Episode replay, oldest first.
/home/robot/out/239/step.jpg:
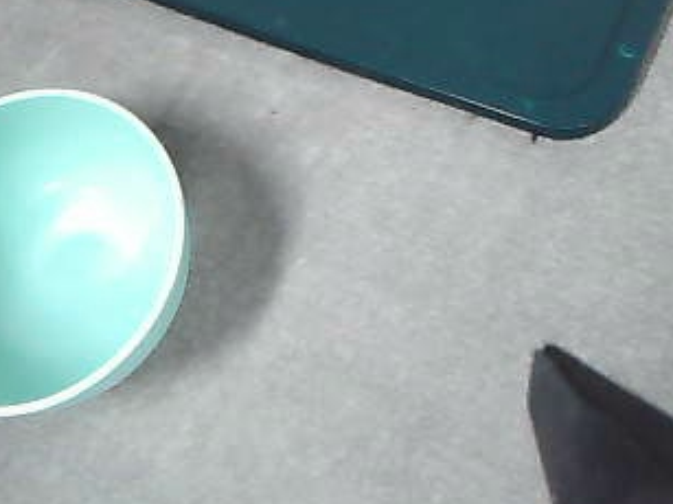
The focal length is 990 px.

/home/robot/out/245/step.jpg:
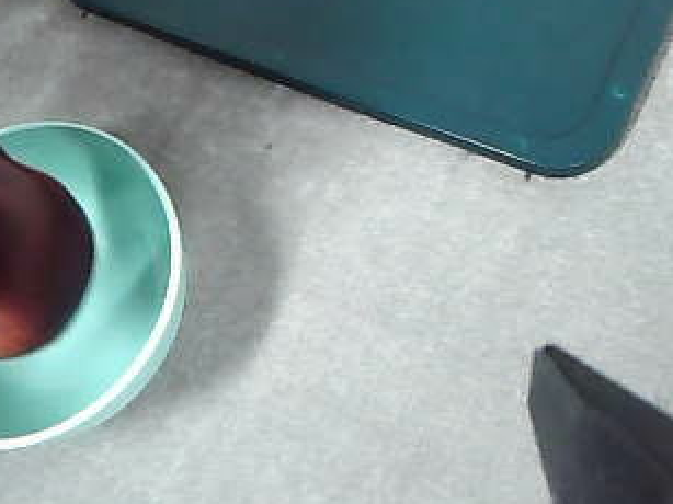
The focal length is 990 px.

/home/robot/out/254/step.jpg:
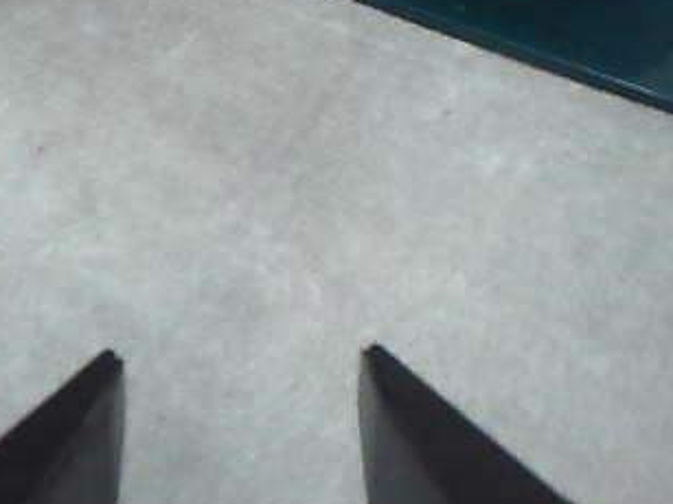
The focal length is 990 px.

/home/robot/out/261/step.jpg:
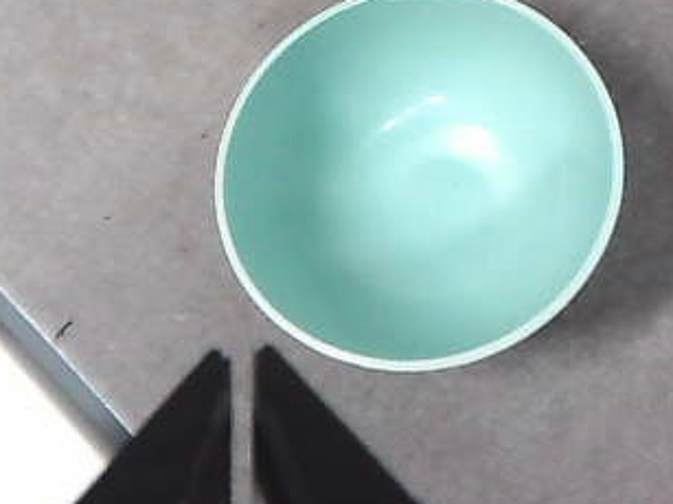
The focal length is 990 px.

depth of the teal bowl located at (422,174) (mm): 345
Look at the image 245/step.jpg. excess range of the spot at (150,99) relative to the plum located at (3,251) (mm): 128
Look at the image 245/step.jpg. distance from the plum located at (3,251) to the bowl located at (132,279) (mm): 90
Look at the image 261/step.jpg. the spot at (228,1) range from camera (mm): 390
